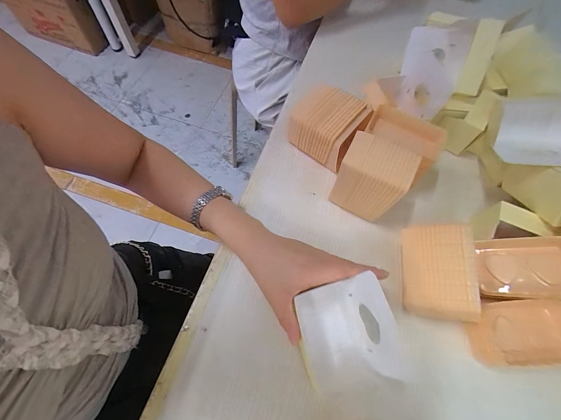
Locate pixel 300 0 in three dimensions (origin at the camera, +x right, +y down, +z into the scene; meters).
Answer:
(0.042, -0.436, 0.564)

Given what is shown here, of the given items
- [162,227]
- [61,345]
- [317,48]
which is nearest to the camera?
[61,345]

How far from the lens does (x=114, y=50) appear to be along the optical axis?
156.0cm

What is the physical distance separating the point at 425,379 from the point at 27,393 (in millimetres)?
372

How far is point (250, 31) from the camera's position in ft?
2.311

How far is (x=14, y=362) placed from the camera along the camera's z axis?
17.2cm

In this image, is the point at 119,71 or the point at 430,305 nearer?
the point at 430,305

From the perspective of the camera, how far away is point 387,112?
0.382 m

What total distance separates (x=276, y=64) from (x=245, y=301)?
24.79 inches

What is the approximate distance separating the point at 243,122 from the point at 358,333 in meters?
1.331

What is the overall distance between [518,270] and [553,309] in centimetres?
5.3

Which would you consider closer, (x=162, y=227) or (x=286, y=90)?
(x=286, y=90)

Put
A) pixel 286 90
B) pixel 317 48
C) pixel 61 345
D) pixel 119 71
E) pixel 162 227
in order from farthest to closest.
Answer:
pixel 119 71 → pixel 162 227 → pixel 286 90 → pixel 317 48 → pixel 61 345

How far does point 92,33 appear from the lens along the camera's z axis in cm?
150.3

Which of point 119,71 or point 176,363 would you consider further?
point 119,71

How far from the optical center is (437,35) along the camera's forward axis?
42.7 cm

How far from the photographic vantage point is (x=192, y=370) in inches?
11.91

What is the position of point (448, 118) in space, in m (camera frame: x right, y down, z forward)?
(0.259, -0.140, 0.417)

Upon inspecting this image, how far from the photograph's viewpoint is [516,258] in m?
0.327

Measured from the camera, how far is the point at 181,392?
0.960 feet

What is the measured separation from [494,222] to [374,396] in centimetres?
25.4

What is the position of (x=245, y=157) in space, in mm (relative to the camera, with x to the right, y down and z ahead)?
(-171, -258, 1323)

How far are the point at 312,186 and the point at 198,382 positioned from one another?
0.950 feet
